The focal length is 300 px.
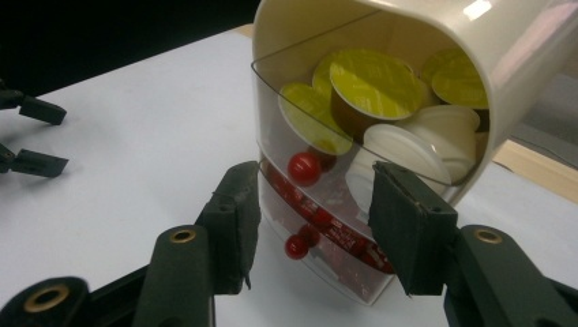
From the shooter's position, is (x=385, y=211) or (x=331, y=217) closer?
(x=385, y=211)

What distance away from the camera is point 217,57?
1.620 ft

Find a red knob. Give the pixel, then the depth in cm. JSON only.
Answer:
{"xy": [304, 168], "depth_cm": 14.5}

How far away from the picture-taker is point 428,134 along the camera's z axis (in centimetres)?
15.3

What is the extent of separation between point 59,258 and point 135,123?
0.181 meters

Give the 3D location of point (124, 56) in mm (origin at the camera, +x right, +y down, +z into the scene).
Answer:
(-381, -249, 686)

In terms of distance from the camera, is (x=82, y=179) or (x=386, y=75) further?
(x=82, y=179)

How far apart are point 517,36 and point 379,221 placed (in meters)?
0.084

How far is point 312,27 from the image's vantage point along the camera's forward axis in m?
0.178

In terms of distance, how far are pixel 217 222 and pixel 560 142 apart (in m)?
2.105

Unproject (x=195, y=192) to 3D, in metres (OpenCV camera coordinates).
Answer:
(-0.095, 0.030, 0.304)

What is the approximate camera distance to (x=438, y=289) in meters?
0.076

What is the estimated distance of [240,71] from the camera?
1.537 feet

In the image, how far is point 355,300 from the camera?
0.722 feet

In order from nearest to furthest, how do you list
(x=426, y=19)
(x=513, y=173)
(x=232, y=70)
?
(x=426, y=19) < (x=513, y=173) < (x=232, y=70)

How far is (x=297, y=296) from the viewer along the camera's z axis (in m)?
0.238

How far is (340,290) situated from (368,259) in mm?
71

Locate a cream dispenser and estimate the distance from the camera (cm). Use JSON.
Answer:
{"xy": [518, 41], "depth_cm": 10.5}

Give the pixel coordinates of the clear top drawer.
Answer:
[273,108]

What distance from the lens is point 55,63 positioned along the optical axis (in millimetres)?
600
